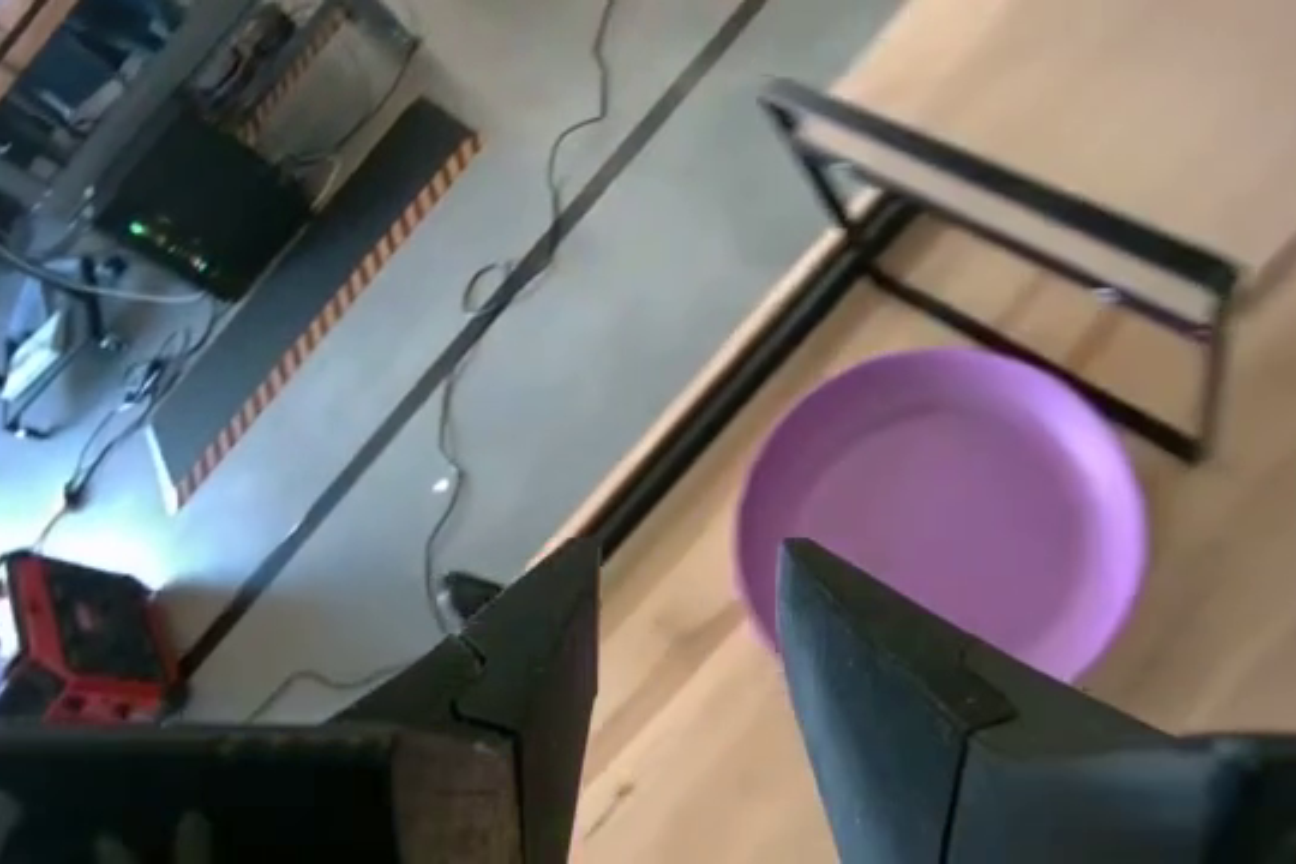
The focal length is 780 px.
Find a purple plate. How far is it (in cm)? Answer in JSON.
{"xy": [944, 464], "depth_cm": 41.8}
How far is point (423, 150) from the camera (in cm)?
251.8
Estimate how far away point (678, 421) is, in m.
0.502
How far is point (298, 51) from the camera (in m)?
2.724
